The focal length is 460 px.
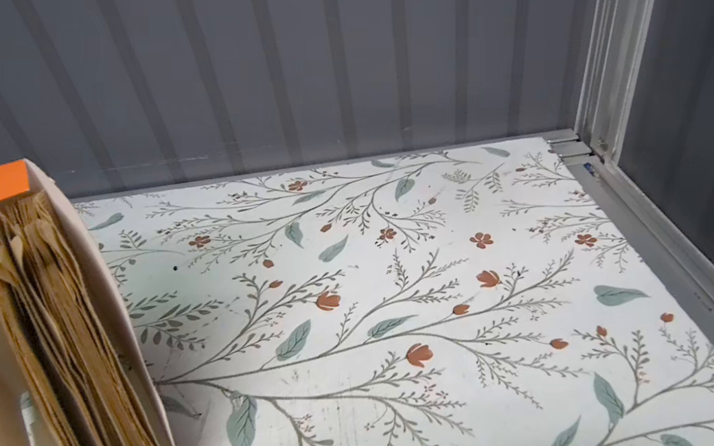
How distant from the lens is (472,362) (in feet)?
0.802

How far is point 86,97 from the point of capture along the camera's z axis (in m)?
0.455

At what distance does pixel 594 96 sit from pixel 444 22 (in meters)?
0.169

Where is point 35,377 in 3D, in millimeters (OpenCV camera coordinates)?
(-117, 55, 189)

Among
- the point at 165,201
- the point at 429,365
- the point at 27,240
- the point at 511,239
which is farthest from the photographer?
the point at 165,201

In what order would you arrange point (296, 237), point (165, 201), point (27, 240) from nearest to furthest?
point (27, 240), point (296, 237), point (165, 201)

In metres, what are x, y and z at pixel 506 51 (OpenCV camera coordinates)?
(0.145, -0.152, 0.444)

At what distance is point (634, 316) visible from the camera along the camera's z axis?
249 millimetres

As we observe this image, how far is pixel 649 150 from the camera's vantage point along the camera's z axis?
398 millimetres

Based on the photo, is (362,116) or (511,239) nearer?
(511,239)

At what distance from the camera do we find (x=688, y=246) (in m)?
0.336

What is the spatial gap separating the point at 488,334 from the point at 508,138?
260 millimetres

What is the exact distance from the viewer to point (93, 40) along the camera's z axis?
43.1cm

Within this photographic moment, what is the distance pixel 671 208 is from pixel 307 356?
0.332 metres

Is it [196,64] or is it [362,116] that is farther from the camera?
[362,116]

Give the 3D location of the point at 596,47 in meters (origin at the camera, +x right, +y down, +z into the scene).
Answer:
(0.232, -0.158, 0.435)

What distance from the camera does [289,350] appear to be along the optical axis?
0.273 m

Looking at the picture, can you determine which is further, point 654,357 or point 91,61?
point 91,61

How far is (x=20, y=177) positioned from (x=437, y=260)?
22.1 centimetres

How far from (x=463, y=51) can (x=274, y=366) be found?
32.2cm

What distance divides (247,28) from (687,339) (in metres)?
0.398

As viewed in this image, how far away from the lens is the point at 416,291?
11.64 inches

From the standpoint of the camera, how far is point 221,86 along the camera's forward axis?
0.452 m
